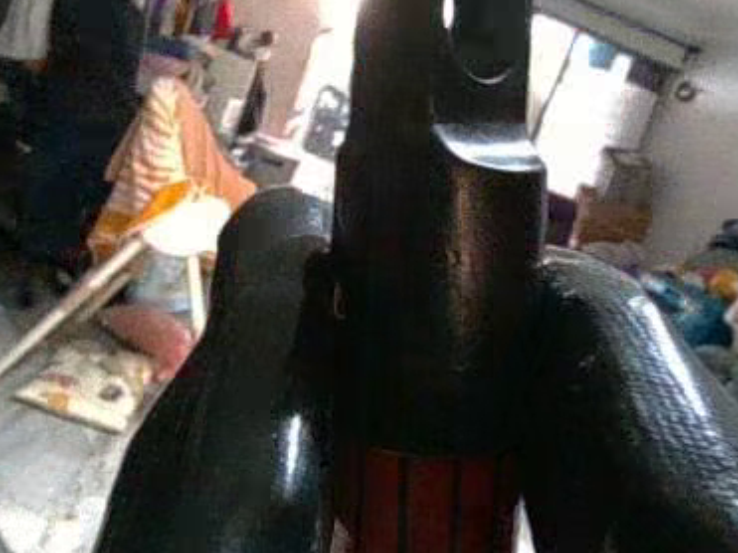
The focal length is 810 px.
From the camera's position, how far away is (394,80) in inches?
2.93

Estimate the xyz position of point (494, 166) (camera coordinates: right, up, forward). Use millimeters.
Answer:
(11, 10, 74)

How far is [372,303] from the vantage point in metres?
0.079

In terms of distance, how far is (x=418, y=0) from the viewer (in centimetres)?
7.3

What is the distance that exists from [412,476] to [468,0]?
0.047m

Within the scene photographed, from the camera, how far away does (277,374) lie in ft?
0.235

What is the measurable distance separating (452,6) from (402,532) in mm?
53

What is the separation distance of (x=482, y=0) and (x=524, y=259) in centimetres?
2.5

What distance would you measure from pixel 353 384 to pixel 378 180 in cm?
2.1

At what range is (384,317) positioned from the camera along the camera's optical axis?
7.9 centimetres

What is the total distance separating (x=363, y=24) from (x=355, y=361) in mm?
33

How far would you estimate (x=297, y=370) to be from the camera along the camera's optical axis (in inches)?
2.87

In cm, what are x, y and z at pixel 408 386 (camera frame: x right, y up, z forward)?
(0.4, -1.1, 8.0)

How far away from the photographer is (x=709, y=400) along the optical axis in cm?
6.8

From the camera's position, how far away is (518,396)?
81mm

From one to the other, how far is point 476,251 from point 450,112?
0.013 m

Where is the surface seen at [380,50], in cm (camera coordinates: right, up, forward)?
(0.1, 2.1, 7.5)

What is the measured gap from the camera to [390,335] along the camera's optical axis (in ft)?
0.260
